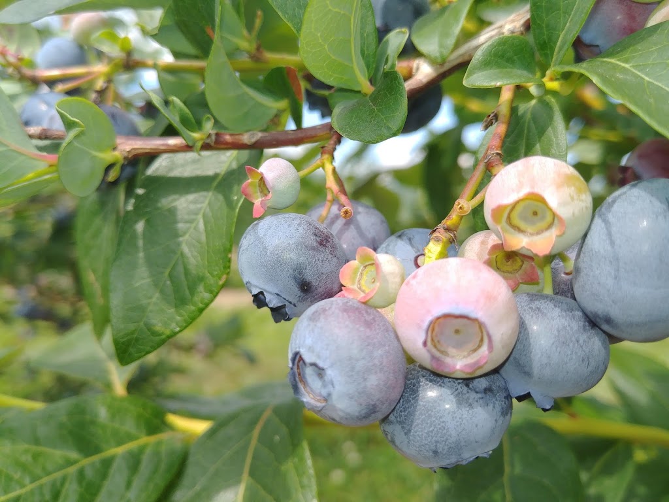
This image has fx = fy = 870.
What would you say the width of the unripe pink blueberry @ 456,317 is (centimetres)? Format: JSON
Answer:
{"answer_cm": 1.5}
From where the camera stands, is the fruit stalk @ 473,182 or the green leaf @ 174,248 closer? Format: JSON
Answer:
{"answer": "fruit stalk"}
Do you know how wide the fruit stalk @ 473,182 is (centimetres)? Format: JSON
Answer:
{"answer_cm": 0.2}
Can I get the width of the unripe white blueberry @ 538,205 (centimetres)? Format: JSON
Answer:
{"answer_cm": 1.3}
